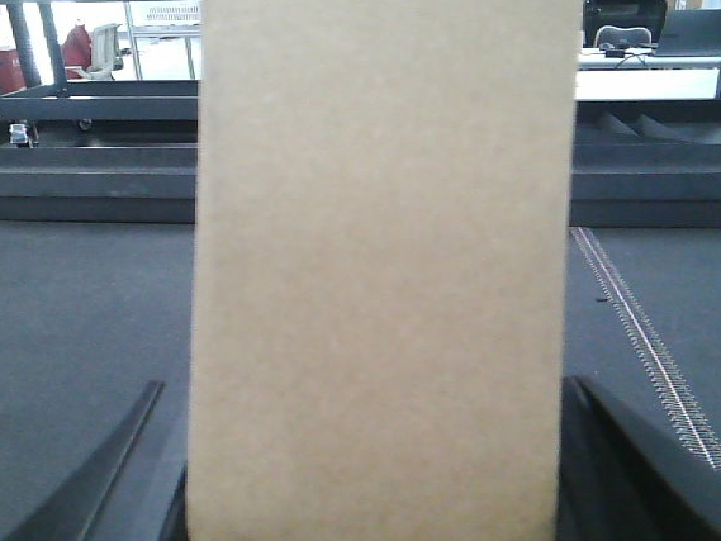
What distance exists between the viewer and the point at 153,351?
61.1 centimetres

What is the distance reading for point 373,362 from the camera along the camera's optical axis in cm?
8.1

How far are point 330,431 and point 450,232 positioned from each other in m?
0.030

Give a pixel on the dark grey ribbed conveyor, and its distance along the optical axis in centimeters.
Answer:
(57, 322), 67.1 centimeters

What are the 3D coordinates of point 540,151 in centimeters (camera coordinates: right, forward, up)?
(2.3, 7.9, 1.5)

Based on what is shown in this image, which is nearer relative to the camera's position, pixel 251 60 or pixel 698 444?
pixel 251 60

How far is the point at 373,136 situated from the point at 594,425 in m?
0.053

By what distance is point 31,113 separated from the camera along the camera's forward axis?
1652 millimetres

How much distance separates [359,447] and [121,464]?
0.101 ft

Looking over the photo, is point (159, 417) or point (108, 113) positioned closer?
point (159, 417)

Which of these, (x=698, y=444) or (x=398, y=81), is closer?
(x=398, y=81)

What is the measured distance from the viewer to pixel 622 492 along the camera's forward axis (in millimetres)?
81

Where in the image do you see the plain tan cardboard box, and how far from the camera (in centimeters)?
(385, 256), 7.9 centimeters

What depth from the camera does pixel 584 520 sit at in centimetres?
7.8

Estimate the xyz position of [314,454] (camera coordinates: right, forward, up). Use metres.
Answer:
(-0.006, 0.081, -0.024)

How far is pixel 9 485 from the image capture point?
17.88 inches

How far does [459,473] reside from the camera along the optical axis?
0.082m

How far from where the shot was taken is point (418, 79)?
0.254 feet
